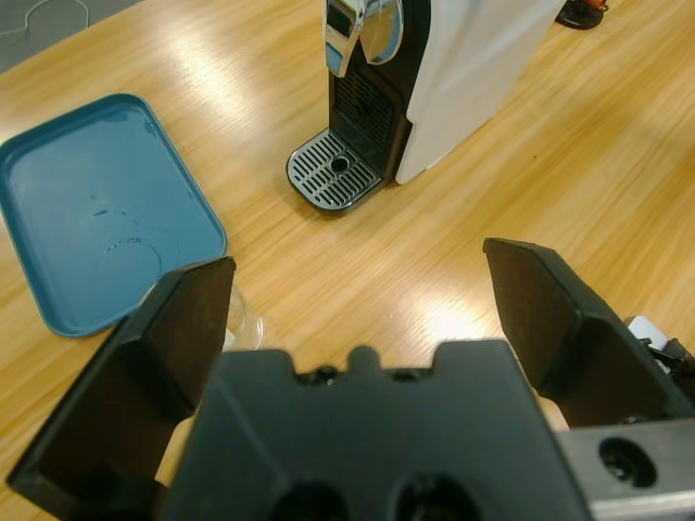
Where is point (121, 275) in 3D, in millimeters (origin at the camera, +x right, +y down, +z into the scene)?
(-221, -6, 303)

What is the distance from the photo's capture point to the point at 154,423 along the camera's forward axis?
0.261 feet

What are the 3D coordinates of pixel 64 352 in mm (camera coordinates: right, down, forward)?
(-256, 62, 280)

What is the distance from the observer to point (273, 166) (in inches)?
13.94

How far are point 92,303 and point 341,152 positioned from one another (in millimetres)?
278

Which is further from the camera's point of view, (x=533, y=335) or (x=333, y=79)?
(x=333, y=79)

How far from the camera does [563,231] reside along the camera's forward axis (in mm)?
365

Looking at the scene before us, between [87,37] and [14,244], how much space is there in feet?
0.915

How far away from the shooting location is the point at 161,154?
1.125 feet

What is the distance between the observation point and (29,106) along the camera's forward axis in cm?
34.4

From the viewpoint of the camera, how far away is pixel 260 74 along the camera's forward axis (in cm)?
38.9

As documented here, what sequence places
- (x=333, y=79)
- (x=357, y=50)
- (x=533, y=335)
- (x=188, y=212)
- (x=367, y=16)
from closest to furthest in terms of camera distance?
(x=533, y=335)
(x=367, y=16)
(x=357, y=50)
(x=333, y=79)
(x=188, y=212)

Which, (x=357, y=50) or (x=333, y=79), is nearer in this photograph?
(x=357, y=50)

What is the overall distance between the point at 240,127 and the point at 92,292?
0.227 meters

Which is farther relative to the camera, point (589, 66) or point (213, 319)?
point (589, 66)

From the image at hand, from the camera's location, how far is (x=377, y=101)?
25.9cm

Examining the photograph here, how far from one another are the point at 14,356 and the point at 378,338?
324 mm

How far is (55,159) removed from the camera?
1.080ft

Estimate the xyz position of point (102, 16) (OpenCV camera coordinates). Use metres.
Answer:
(-1.094, -1.147, 1.339)

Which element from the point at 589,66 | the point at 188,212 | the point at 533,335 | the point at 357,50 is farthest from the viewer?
the point at 589,66

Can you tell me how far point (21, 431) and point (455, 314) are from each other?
398mm

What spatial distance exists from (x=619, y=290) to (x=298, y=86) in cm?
43.6

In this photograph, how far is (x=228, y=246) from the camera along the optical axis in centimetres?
32.3
